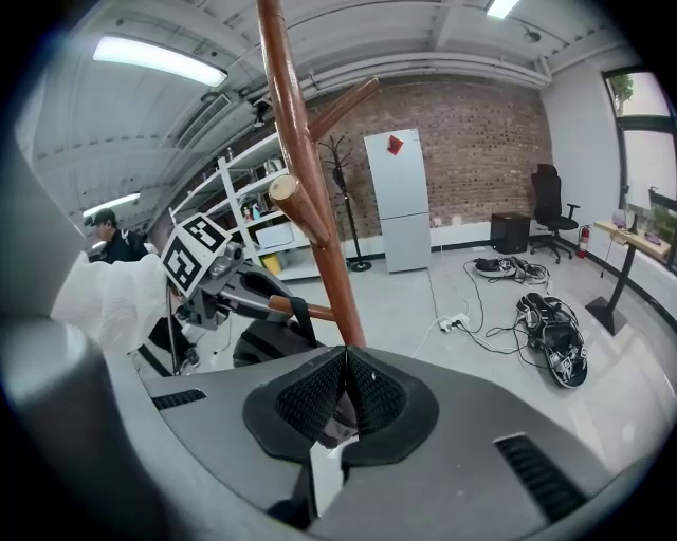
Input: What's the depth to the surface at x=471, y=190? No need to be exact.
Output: The camera's distance to the surface at x=471, y=190 comes out to 1.7 m.
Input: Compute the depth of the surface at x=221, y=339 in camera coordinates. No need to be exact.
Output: Seen from the camera, the surface at x=221, y=339 lies at a depth of 1.4 m.
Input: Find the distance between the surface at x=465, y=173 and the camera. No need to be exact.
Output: Relative to the camera, the surface at x=465, y=173 sits at a depth of 1.6 m.
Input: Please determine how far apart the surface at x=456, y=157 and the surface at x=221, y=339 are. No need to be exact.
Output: The 3D distance between the surface at x=456, y=157 and the surface at x=221, y=339 comes to 3.5 m.
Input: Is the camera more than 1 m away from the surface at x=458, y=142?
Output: Yep
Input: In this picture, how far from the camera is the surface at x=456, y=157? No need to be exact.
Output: The depth of the surface at x=456, y=157 is 1.5 m.
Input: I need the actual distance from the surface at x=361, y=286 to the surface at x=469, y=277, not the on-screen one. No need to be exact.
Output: As the crow flies, the surface at x=361, y=286 to the surface at x=469, y=277 is 1.2 m.
